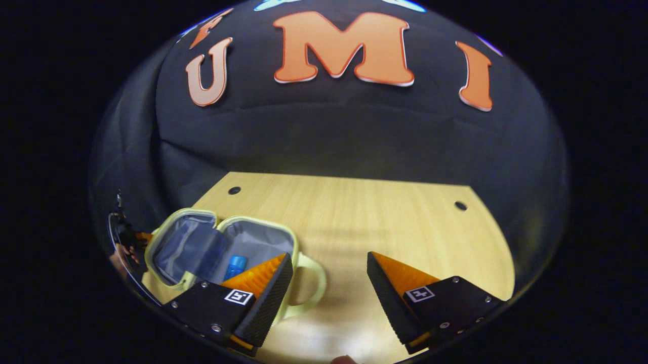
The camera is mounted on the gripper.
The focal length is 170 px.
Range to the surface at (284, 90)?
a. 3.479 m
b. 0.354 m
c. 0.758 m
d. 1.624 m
b

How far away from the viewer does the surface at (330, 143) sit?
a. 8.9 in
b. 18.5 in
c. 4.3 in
b

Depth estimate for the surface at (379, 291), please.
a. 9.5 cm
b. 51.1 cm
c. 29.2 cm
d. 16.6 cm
a

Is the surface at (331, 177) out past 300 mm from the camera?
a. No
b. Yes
b

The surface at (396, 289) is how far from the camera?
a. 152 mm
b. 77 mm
b

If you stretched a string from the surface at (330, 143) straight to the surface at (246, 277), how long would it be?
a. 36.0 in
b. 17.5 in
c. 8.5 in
b

